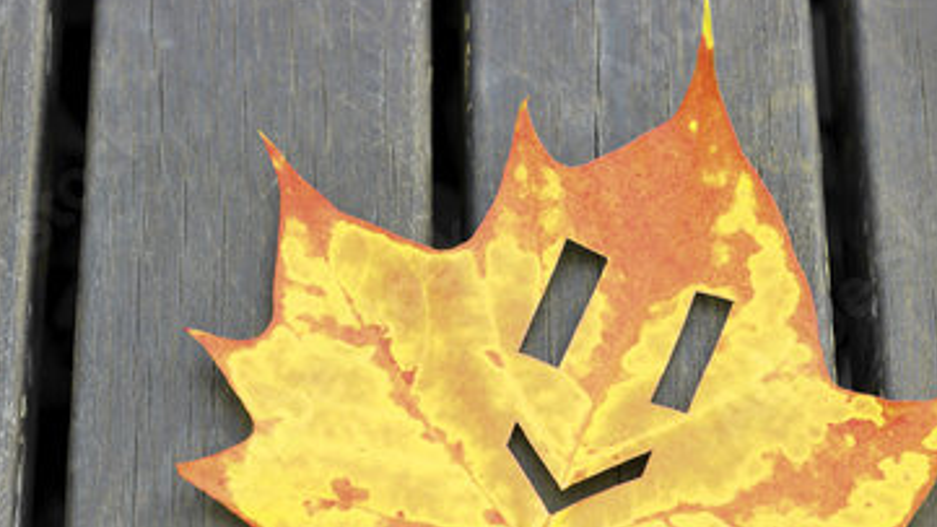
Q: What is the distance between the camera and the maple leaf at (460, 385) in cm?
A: Close to 37.5 centimetres.
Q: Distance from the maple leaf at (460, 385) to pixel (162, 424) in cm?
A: Just about 6.7 centimetres.
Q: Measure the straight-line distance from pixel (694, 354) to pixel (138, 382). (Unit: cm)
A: Straight line: 12.3 centimetres.
